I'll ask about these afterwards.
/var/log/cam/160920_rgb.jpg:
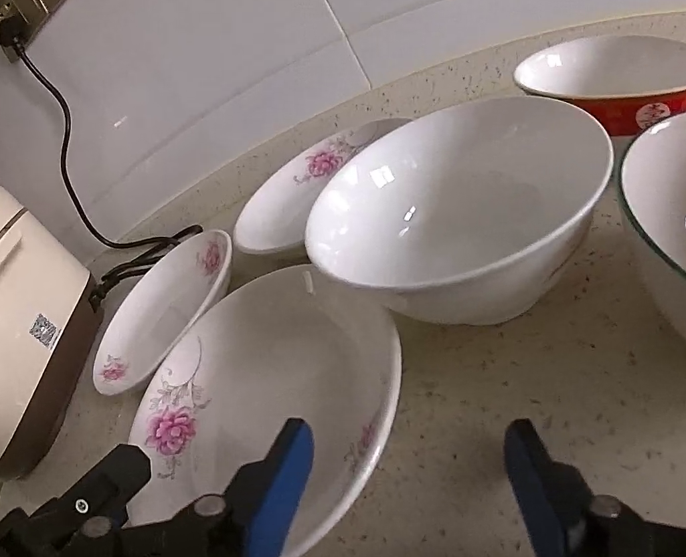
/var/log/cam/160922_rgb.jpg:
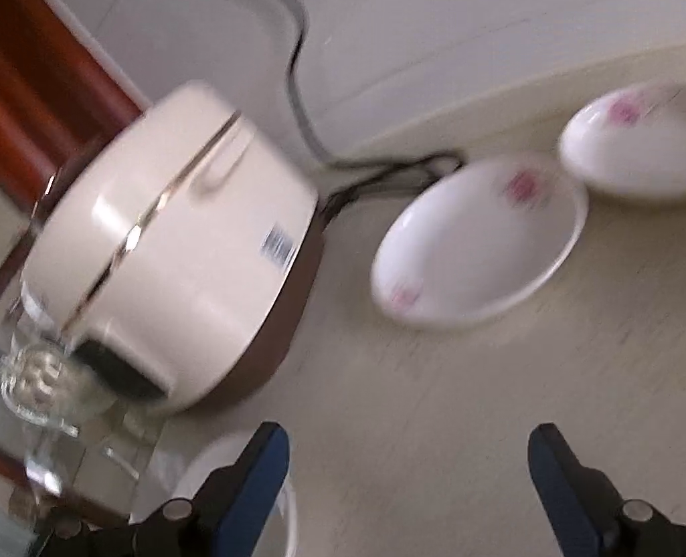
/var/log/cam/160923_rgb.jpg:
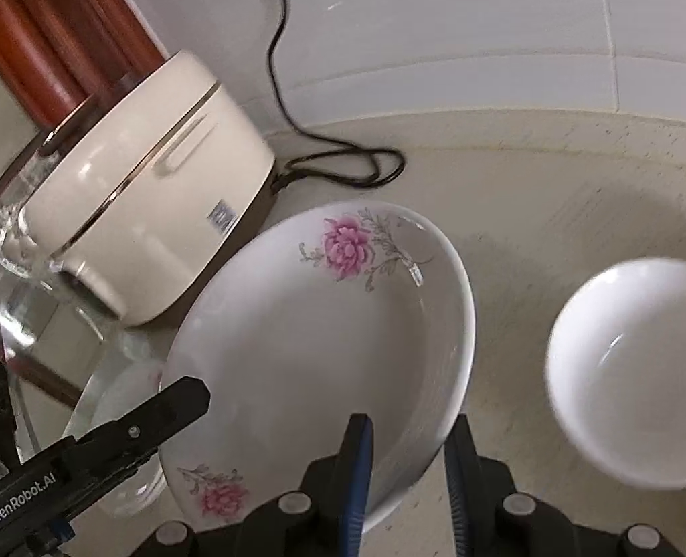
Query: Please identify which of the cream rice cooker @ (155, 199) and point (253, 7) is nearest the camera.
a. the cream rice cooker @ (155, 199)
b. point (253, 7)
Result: a.
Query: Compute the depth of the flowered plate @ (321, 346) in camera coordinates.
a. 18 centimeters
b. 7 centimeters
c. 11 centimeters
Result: a.
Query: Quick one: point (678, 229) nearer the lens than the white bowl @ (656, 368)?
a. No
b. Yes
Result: a.
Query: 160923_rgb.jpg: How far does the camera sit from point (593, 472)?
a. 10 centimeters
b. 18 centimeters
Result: b.
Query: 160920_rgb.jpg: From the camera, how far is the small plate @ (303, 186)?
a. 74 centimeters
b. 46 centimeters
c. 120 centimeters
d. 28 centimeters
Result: d.
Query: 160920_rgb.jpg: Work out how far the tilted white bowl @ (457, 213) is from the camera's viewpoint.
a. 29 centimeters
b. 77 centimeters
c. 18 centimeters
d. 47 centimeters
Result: c.
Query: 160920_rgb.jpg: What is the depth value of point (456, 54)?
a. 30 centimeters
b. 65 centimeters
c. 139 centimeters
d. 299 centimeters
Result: a.
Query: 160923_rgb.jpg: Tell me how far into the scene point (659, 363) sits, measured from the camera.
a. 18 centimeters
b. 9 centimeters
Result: a.
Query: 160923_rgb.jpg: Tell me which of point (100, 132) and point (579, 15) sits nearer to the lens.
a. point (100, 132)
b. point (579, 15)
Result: b.
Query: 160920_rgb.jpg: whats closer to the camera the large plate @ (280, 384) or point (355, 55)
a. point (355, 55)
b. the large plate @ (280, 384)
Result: b.
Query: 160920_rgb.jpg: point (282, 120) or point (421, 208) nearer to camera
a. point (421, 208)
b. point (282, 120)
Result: a.
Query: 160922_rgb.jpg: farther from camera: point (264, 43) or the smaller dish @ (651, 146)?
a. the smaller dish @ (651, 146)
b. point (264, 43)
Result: b.
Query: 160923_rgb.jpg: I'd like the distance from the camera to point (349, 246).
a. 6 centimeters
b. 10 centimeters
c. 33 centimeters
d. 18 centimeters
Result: d.
